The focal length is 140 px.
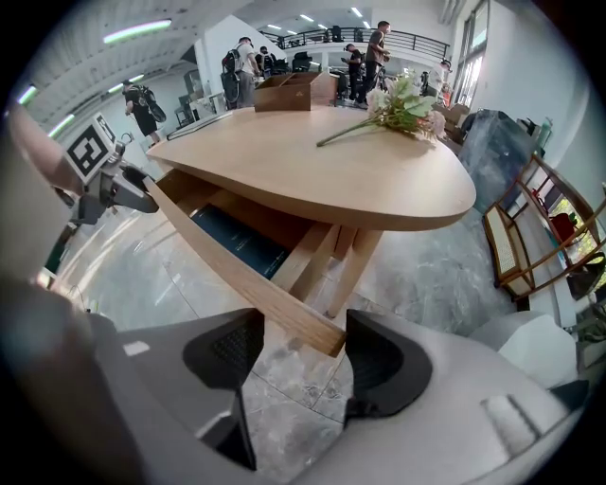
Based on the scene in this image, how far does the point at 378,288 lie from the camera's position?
0.473 meters

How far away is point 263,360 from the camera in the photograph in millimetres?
348

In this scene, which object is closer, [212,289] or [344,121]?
[344,121]

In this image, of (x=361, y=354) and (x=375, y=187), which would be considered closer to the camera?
(x=361, y=354)

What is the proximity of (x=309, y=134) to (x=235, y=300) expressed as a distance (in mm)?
525

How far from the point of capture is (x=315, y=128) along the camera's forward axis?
176mm

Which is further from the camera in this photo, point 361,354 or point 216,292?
point 216,292

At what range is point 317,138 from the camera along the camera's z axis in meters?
0.145

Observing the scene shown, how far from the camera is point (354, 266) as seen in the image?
0.694 ft

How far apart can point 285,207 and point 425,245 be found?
76.6 cm

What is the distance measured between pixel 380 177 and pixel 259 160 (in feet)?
0.329

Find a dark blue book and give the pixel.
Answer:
(237, 241)

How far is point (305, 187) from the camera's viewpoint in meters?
0.086

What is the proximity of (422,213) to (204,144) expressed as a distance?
0.950 feet

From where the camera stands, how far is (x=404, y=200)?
79mm

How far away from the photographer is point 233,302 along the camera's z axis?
449 millimetres

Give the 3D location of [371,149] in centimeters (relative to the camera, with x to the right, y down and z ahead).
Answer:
(7.0, -9.6, 12.8)

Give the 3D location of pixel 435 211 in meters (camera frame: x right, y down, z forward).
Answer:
(0.085, -0.019, 0.074)
